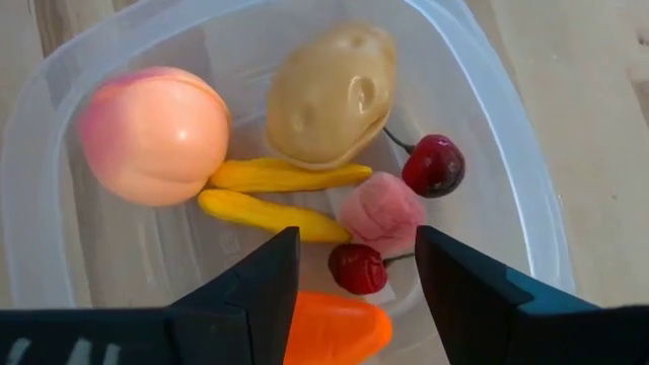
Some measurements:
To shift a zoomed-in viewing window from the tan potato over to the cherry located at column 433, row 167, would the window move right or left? right
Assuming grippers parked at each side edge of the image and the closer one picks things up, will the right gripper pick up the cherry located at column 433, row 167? yes
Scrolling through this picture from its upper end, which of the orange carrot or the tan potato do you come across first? the tan potato
